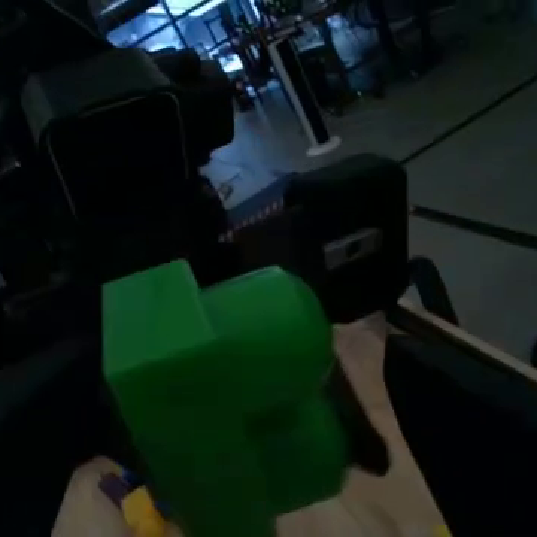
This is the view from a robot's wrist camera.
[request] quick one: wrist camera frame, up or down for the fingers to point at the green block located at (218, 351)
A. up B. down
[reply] A
